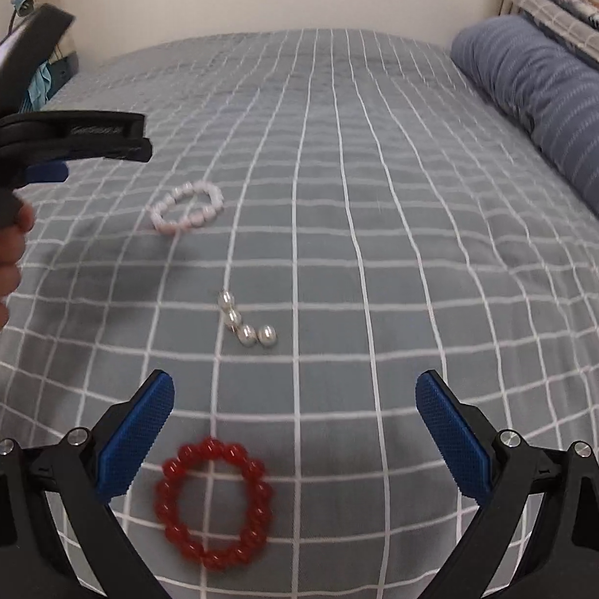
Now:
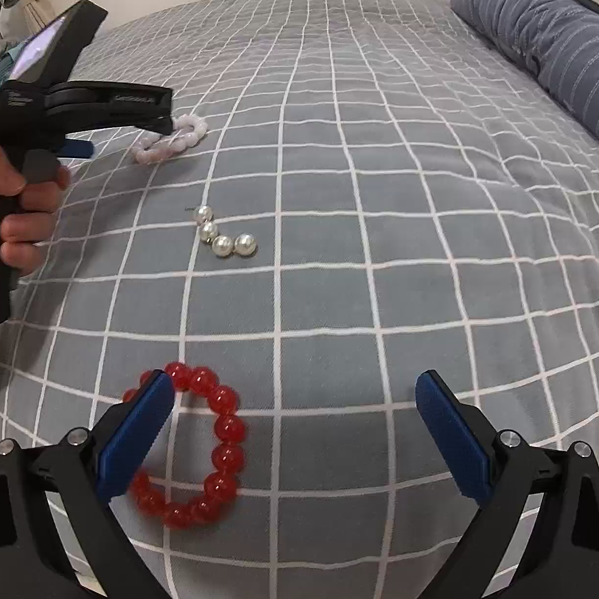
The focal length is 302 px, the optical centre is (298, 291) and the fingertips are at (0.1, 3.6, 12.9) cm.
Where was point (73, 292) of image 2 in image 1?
[99, 361]
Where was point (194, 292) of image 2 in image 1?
[222, 375]
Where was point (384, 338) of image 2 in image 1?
[383, 419]
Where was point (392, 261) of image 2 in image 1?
[392, 353]
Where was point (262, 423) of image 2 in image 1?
[286, 487]
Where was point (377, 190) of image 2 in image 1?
[381, 282]
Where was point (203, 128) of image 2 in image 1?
[220, 201]
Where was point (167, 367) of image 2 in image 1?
[202, 442]
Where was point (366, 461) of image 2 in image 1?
[369, 514]
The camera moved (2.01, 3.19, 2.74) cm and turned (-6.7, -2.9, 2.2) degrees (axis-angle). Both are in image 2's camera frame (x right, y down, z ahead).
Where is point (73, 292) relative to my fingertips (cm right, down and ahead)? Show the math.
Same point in image 1: (99, 361)
Lens distortion: too large to triangulate
Estimated depth ~ 16.2 cm
Right of the camera ~ -15.2 cm
Down from the camera ~ 0.1 cm
From the fingertips = (right, down, depth) - fingertips = (-15.2, 0.1, 16.2) - (0.1, 3.6, 12.9) = (-15.3, -3.5, 3.3) cm
Between the fingers? no
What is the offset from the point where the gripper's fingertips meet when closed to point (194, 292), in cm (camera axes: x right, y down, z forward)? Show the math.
Same point in image 1: (222, 375)
Lens distortion: small
Corrected for the turn = (222, 375) rotated by (6.7, 2.9, -2.2) degrees = (242, 340)
Disparity in x = 242 - 194 = 48 px
Pixels from centre = 242 - 298 = -56 px
Depth = (focal length * move right - pixels from centre * move ahead) / disparity = (302 * 2.01 - (-56) * 2.74) / 48 = (607.02 - (-153.44)) / 48 = 760.46 / 48 = 15.8 cm
Right of the camera ~ -5.7 cm
Down from the camera ~ 0.0 cm
From the fingertips = (right, down, depth) - fingertips = (-5.7, 0.0, 15.8) - (0.1, 3.6, 12.9) = (-5.8, -3.6, 2.9) cm
Between the fingers? no
